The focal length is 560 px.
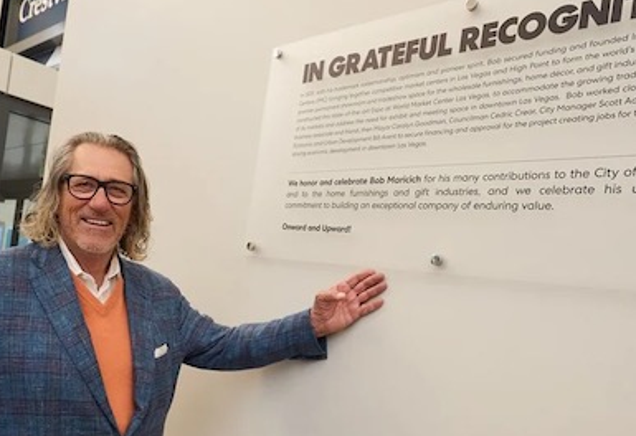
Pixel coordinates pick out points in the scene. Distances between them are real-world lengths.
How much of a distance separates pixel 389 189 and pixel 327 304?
301 mm

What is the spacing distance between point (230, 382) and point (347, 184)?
2.22 feet

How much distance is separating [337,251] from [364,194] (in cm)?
15

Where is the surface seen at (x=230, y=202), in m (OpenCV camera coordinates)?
(-0.25, -0.04, 1.67)

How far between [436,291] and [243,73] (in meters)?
0.92

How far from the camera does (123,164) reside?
4.50ft

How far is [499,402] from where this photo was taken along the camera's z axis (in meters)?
1.01

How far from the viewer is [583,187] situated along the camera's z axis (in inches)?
37.3

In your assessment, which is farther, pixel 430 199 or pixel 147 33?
pixel 147 33

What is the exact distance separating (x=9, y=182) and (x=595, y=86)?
13.6 ft

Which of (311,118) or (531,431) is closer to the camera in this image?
(531,431)

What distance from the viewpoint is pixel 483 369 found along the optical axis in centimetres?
105

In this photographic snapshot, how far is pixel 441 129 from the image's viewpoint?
3.85 ft

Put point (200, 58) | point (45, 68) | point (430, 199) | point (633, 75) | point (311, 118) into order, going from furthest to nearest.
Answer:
point (45, 68) > point (200, 58) > point (311, 118) > point (430, 199) > point (633, 75)

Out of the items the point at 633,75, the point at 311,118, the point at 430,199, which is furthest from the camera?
the point at 311,118

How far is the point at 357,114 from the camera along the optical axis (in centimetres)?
135

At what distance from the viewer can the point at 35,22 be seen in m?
5.54

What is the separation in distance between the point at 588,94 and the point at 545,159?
0.42 ft

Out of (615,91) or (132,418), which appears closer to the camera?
(615,91)

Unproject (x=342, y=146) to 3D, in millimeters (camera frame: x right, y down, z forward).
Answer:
(65, -169, 1371)

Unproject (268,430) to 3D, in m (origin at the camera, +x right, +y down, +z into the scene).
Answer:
(-0.13, 0.56, 1.44)

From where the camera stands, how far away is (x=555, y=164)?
100 centimetres

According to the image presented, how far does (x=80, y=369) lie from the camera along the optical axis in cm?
116
